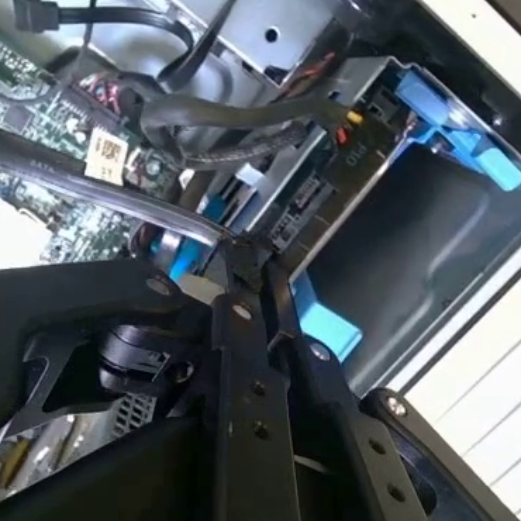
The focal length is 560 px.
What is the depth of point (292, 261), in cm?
18.8
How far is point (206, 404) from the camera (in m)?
0.09
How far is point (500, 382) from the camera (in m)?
0.39
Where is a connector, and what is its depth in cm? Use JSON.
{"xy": [35, 16], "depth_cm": 24.4}
